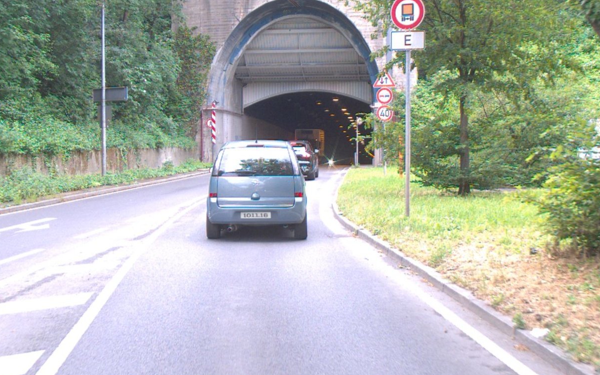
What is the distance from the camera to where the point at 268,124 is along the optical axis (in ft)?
242

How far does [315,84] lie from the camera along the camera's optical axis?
5929cm

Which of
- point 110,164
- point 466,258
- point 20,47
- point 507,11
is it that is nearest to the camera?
point 466,258

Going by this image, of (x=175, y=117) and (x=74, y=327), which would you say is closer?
(x=74, y=327)

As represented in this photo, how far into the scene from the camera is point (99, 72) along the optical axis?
1424 inches

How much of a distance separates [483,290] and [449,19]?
1336 centimetres

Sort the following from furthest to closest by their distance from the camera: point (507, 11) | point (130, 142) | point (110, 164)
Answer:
point (130, 142) > point (110, 164) > point (507, 11)

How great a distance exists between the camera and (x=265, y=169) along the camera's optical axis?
12.7 m

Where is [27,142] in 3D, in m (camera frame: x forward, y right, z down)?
(24.60, -8.52, -1.32)

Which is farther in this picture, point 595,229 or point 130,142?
point 130,142

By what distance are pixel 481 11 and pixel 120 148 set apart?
1830 cm

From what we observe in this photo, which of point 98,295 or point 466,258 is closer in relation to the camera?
point 98,295

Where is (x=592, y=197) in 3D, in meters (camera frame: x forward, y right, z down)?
(8.82, 3.12, 0.09)

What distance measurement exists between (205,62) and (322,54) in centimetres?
876

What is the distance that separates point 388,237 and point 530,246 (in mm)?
2648

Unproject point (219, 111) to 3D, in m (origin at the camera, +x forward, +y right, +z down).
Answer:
(52.24, -5.26, -4.75)

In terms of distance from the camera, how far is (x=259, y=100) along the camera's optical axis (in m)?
59.9

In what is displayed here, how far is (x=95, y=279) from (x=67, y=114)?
26651 millimetres

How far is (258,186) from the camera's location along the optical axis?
12.3 meters

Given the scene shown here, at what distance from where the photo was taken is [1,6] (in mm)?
24792

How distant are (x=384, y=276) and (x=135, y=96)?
27608 mm

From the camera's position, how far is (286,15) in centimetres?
5258

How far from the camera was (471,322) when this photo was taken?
285 inches
